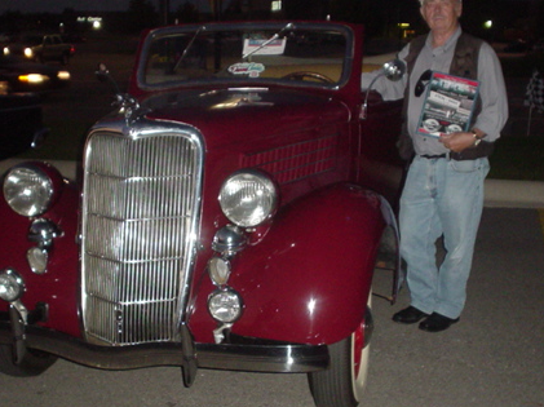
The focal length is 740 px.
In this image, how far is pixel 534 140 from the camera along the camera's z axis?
39.3 ft

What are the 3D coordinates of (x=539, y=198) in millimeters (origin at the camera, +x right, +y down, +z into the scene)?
(2967, -57, 8145)

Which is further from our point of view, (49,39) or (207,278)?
(49,39)

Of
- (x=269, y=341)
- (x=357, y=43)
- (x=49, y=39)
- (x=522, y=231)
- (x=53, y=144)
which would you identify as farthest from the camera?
(x=49, y=39)

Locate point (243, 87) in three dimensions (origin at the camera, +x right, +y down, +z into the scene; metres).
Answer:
(-0.17, -0.68, 4.36)

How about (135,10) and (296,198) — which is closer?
(296,198)

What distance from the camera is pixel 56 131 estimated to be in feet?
41.1

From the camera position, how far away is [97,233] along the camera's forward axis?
324 cm

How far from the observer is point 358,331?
11.0ft

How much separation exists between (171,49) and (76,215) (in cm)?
169

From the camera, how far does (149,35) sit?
485cm

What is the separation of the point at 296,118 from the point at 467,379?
162cm

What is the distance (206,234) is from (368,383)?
48.9 inches

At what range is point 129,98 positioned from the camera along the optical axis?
133 inches

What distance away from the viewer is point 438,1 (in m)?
3.99

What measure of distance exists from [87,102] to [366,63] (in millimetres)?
14030

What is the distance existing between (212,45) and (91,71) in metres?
26.3

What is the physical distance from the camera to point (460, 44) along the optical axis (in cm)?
398

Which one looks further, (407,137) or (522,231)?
(522,231)

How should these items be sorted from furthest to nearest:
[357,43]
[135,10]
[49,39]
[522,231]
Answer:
1. [135,10]
2. [49,39]
3. [522,231]
4. [357,43]

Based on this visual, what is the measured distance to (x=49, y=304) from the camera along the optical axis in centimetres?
330

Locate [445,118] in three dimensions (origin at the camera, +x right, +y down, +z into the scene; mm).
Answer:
(929, -457, 3959)

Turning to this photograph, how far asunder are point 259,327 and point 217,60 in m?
2.36
